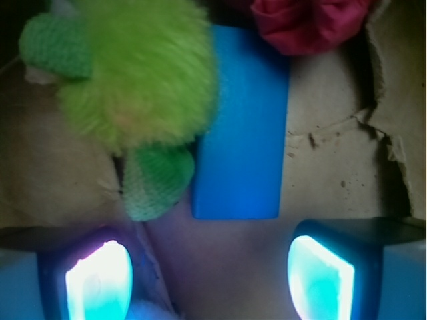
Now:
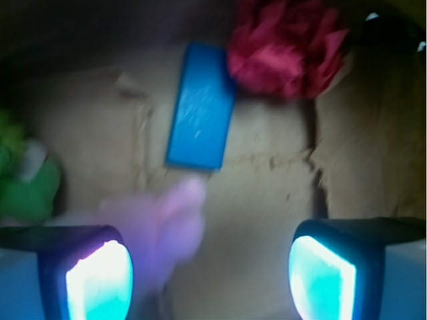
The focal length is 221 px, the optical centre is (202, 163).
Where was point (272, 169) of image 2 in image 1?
[315, 149]
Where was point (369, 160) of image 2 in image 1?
out of view
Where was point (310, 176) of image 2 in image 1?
[371, 147]
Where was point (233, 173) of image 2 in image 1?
hidden
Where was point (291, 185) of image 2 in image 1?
[347, 166]
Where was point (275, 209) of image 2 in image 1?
[329, 206]
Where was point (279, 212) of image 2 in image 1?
[335, 210]
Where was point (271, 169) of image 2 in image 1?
[314, 149]
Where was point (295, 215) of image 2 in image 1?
[358, 209]
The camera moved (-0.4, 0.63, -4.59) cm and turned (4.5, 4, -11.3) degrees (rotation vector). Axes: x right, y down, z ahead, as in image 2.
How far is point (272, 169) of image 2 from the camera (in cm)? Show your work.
Match in image 1: (315, 149)
Lens distortion: small
Corrected for the turn = (315, 149) rotated by (-4.5, -4, 11.3) degrees = (295, 187)
Shift in x = 295 - 272 = 23 px
Pixels from centre = 295 - 202 = 93 px
Depth = (focal length * move right - pixels from centre * move ahead) / shift = (221 * (-0.4) - 93 * (-4.59)) / 23 = (-88.4 - (-426.87)) / 23 = 338.47 / 23 = 14.7 cm
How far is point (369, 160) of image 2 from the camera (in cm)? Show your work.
Match in image 1: out of view, so can't triangulate
Depth: about 14.5 cm
